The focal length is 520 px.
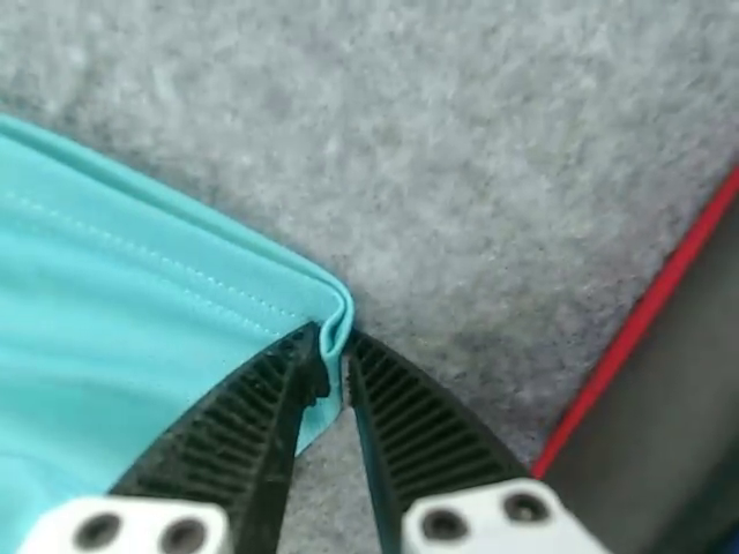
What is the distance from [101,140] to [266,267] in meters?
0.04

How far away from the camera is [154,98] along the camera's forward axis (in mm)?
99

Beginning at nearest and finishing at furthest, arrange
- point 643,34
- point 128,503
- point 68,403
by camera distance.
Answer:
point 128,503
point 643,34
point 68,403

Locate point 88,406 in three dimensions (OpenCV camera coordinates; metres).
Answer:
(-0.062, 0.031, 0.119)

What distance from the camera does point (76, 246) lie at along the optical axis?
10.6cm

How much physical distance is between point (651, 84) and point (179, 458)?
0.11 meters

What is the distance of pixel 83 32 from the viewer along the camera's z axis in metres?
0.10

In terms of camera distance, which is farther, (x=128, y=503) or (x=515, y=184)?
(x=515, y=184)

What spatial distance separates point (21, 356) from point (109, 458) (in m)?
0.03

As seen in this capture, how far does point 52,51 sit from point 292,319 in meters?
0.07

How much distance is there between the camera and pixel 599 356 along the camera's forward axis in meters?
0.12

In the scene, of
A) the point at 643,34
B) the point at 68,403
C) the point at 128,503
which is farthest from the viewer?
the point at 68,403

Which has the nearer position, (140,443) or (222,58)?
(222,58)

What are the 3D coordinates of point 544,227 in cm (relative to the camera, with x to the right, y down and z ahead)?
(3.8, -0.9, 10.9)

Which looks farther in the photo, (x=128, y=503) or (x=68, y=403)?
(x=68, y=403)

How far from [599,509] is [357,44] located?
0.10 meters

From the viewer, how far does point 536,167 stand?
4.12 inches

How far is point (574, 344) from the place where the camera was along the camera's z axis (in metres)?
0.12

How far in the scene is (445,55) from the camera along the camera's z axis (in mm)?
97

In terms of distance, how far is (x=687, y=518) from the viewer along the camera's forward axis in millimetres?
94

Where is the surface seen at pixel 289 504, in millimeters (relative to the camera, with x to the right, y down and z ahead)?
(-19, 60, 135)

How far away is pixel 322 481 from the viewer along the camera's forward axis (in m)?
0.13

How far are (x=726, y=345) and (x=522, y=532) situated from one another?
0.05 metres
